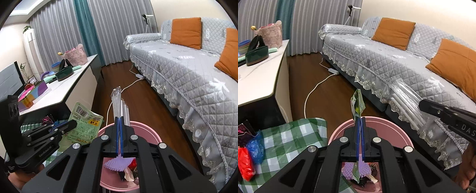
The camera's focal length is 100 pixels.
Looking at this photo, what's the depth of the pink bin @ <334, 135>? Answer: Approximately 26.3 cm
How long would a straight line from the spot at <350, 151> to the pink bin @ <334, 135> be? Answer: Approximately 21.1 cm
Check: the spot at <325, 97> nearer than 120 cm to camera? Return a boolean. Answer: True
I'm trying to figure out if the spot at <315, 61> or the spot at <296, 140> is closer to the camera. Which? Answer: The spot at <296, 140>
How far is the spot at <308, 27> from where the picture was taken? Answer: Approximately 142.6 cm
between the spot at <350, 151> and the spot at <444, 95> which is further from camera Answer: The spot at <444, 95>
